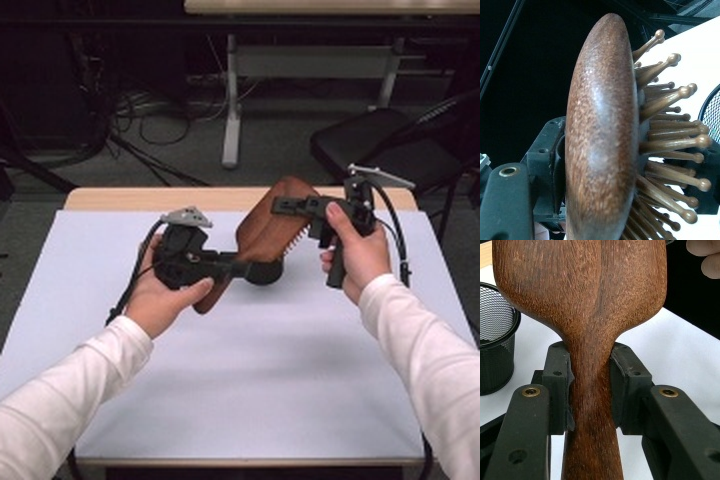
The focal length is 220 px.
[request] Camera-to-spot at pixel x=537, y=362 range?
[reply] 299 mm or so.
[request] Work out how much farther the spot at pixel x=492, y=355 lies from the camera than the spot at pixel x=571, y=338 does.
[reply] It's 99 mm deeper.
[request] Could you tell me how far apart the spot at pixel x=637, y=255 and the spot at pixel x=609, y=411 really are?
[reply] About 72 mm.
